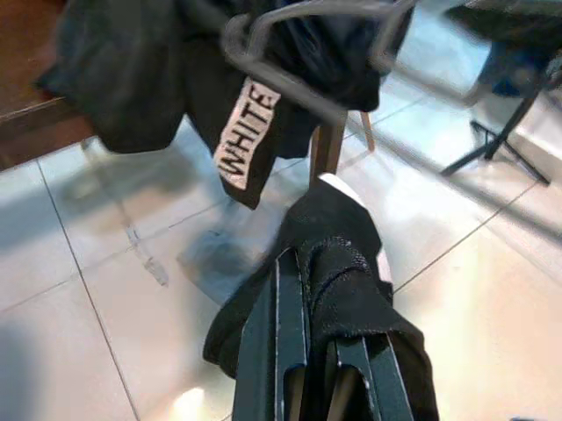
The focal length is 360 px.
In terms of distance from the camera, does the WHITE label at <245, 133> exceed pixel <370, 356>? Yes
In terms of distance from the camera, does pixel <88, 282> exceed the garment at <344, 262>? Yes
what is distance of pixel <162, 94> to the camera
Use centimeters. Approximately 44.6 centimeters
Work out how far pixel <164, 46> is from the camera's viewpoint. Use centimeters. Approximately 42.1 centimeters
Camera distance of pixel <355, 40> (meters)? Approximately 0.428 meters
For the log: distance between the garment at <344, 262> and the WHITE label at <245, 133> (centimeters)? Approximately 42.2 centimeters
